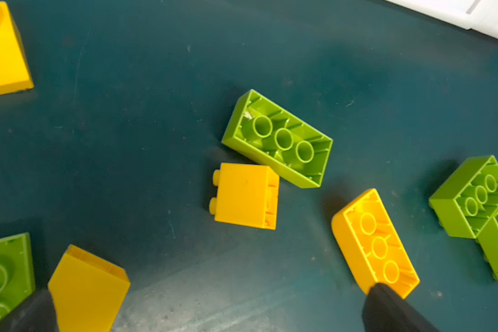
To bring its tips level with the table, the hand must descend 3.3 in.
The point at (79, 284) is 1.1 in above the table.
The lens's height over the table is 7.1 in.
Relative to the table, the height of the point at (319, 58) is 0.0 in.
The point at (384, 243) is 0.8 in above the table.
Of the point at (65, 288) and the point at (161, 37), the point at (65, 288) is higher.
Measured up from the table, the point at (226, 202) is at 0.7 in.
